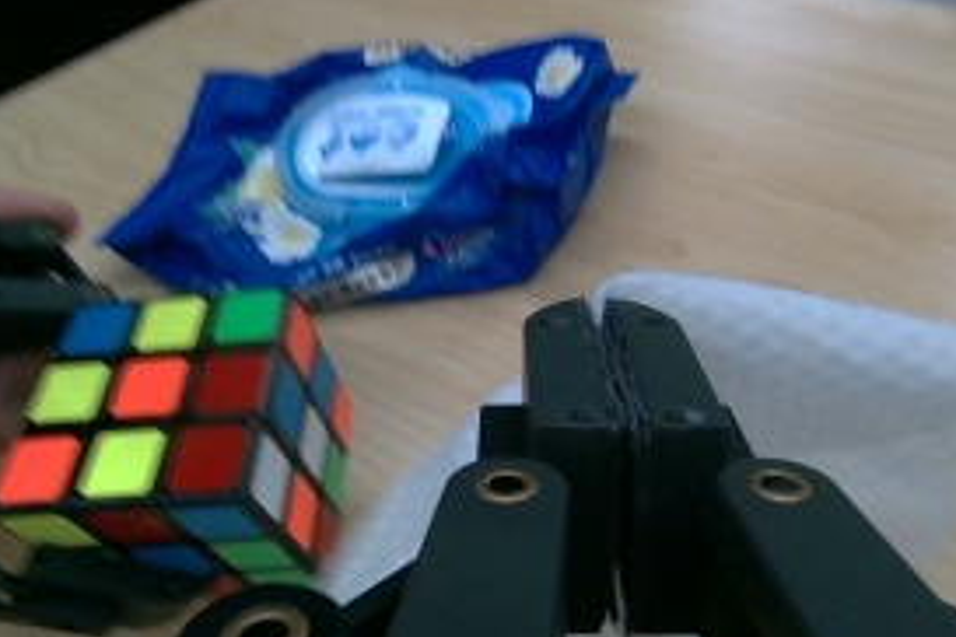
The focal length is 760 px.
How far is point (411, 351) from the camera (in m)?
0.279
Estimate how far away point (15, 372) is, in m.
0.196
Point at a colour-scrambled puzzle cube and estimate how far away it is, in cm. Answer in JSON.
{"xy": [173, 467], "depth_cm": 15.3}
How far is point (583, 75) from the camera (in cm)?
31.6
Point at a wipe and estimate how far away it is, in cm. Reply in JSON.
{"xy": [379, 176], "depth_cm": 31.6}
